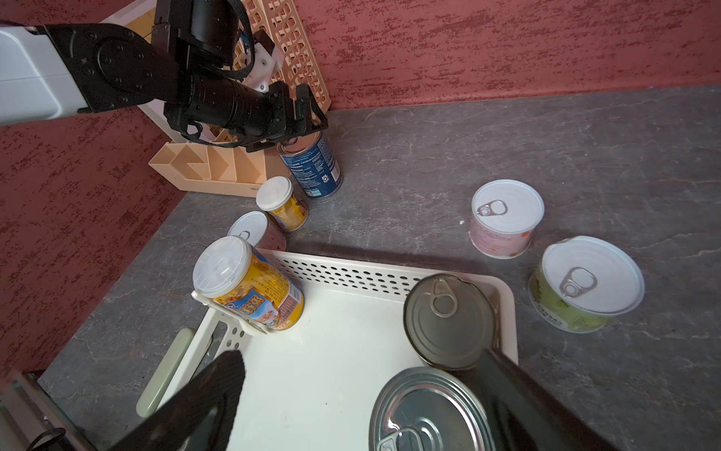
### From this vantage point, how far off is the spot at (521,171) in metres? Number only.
0.395

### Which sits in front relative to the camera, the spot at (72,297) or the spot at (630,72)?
spot at (630,72)

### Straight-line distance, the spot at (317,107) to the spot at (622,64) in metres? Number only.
0.513

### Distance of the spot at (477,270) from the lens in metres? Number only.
0.334

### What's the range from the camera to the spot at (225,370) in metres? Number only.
0.087

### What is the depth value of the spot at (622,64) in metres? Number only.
0.421

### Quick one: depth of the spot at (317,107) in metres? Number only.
0.392

